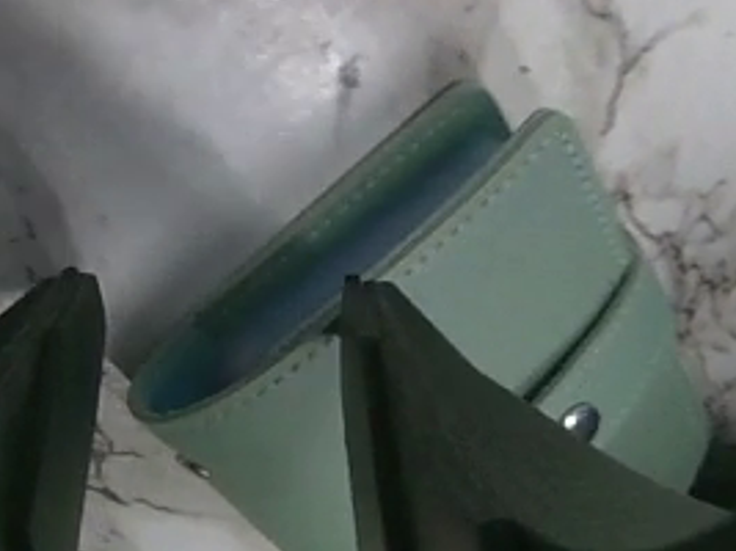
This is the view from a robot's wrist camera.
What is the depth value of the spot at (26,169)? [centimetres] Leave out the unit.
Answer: 14.3
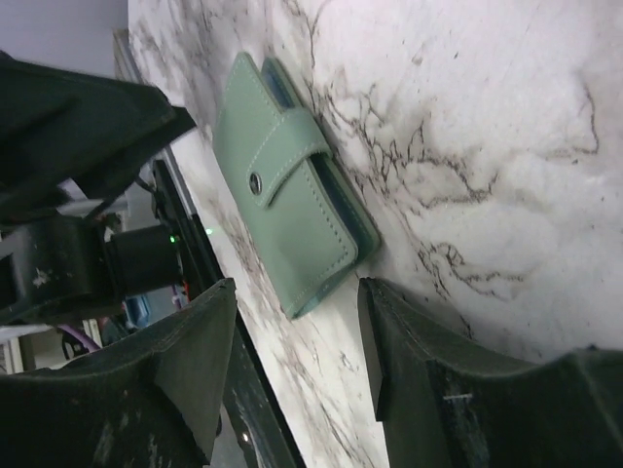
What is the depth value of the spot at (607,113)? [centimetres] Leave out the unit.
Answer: 7.6
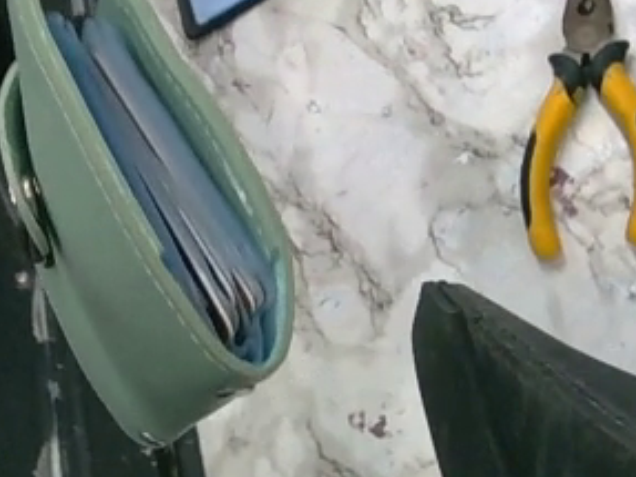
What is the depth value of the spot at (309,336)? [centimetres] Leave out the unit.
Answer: 43.0
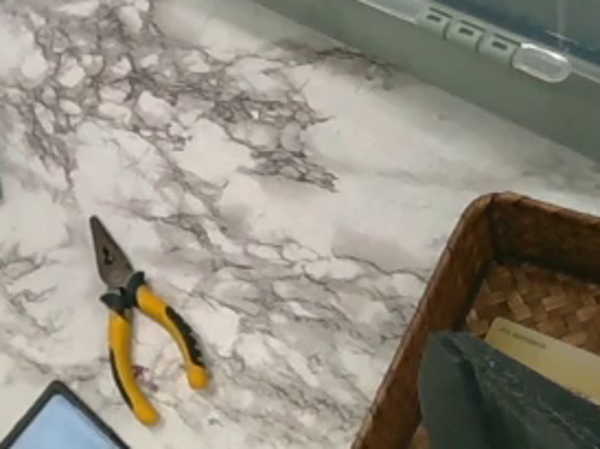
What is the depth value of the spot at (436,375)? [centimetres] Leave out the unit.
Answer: 15.5
